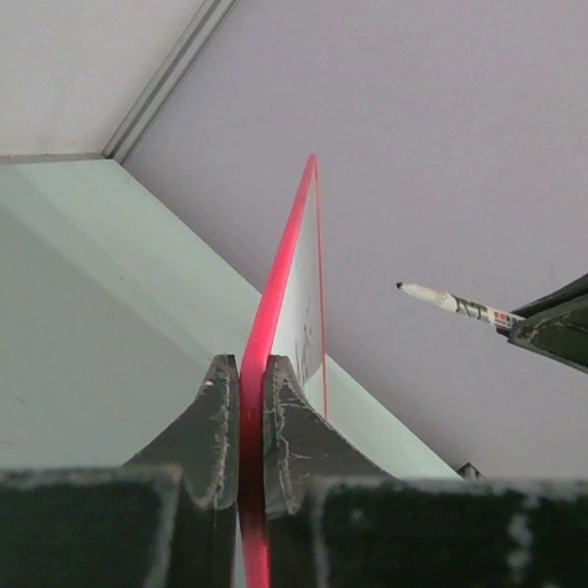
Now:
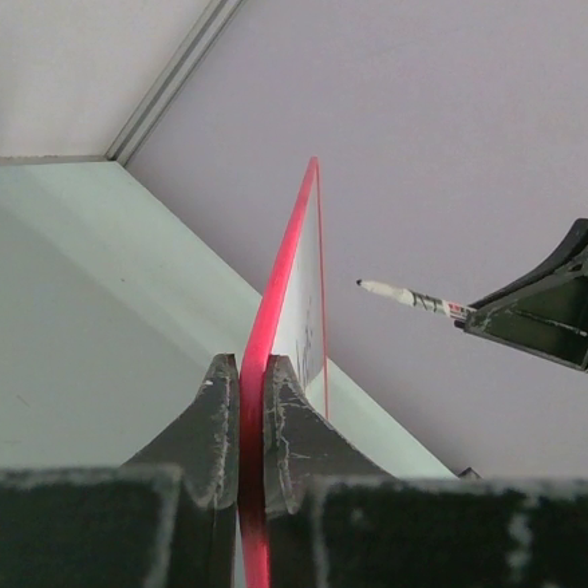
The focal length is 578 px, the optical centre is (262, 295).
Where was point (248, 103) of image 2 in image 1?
[245, 100]
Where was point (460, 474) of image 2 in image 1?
[460, 471]
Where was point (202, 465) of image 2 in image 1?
on the gripper
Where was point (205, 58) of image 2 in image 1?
[201, 55]
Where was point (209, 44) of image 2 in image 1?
[205, 41]
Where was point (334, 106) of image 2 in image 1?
[331, 102]
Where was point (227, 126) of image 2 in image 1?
[224, 123]
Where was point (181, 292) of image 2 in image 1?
[179, 290]
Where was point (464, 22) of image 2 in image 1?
[461, 16]
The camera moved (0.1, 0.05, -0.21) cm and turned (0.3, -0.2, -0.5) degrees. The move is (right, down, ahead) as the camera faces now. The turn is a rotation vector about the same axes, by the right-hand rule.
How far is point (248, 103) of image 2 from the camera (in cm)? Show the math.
Same point in image 1: (245, 100)
Lens distortion: small
With the camera's turn undone = (245, 100) rotated by (-0.3, 0.2, 0.5) degrees = (249, 103)
Disparity in x = 249 − 248 = 1 px, too small to triangulate
Estimated depth ≈ 83.3 cm
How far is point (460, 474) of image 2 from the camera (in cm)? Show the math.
Same point in image 1: (460, 471)
Lens distortion: small
With the camera's turn undone = (460, 471) rotated by (-0.3, 0.2, 0.5) degrees = (461, 476)
Disparity in y = 476 − 474 = 2 px, too small to triangulate
Estimated depth ≈ 86.7 cm
